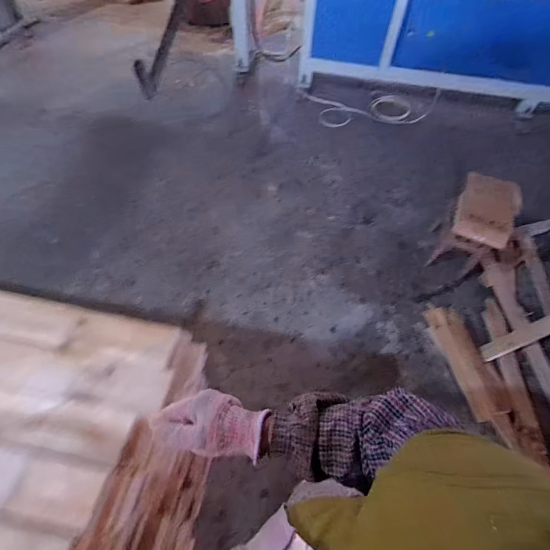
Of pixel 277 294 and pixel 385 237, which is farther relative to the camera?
pixel 385 237

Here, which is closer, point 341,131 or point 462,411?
point 462,411

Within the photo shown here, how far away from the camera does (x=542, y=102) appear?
2.075 m

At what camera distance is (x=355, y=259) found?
1.712 meters

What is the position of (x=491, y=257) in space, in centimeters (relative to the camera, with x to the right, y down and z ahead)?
(105.3, -8.3, 160.3)

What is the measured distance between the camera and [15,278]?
1.556m

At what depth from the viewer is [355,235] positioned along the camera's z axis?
5.768 ft

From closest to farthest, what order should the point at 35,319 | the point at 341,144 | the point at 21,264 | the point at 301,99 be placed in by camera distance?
the point at 35,319 → the point at 21,264 → the point at 341,144 → the point at 301,99

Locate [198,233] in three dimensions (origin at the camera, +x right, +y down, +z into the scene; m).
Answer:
(-0.426, -0.229, 1.828)

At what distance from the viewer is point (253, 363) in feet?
4.714

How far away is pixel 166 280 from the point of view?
64.81 inches

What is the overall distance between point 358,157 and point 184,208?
1202mm

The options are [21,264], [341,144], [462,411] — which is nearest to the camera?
[462,411]

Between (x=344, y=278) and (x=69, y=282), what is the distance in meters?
1.339

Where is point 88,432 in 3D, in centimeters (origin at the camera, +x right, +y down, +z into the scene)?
(-25.9, 21.8, 45.6)

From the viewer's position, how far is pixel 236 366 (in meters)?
1.415

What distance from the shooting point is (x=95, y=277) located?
161.8 cm

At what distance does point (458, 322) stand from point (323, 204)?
0.926m

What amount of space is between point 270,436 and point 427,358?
1.187 m

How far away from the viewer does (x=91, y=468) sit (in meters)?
0.432

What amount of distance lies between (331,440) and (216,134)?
210.2 centimetres

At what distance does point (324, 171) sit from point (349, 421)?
1.921 meters

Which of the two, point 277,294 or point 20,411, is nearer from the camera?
point 20,411
